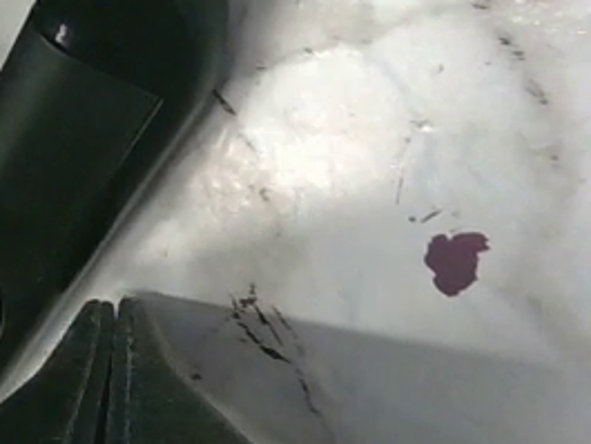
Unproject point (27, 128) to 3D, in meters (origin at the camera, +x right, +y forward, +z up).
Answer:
(-0.039, 0.122, 0.014)

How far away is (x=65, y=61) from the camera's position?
0.115 m

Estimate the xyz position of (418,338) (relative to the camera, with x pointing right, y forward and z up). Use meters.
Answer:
(0.017, 0.128, -0.016)

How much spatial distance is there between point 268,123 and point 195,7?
0.023m

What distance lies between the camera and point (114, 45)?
0.114 metres

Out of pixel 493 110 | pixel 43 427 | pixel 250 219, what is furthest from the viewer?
pixel 250 219

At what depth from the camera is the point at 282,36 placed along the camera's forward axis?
0.125 m

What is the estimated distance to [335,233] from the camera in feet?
0.425

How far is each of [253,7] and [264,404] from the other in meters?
0.063

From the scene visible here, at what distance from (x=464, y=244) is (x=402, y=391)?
2.5 centimetres

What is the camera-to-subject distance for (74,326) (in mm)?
126

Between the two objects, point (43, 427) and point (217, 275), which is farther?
point (217, 275)

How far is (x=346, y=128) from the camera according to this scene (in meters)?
0.124

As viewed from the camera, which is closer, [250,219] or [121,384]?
[121,384]

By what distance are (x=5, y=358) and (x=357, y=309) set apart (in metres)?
0.065

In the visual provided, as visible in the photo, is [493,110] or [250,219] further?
[250,219]

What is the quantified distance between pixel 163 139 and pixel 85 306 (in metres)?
0.032

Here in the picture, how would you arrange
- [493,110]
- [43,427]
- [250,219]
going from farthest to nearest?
[250,219] > [493,110] > [43,427]

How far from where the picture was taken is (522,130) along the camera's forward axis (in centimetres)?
11.4

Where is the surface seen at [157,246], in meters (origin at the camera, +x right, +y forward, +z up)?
(-0.023, 0.145, -0.004)

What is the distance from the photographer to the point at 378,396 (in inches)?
5.25

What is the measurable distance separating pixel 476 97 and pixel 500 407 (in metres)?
0.043

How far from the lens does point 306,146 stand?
0.128m
